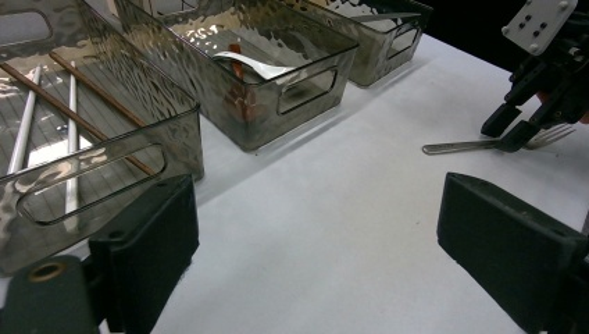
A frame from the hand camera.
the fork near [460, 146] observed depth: 34.2 cm.
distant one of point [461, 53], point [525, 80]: Point [461, 53].
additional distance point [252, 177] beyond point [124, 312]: 21.3 cm.
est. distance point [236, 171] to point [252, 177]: 1.5 cm.
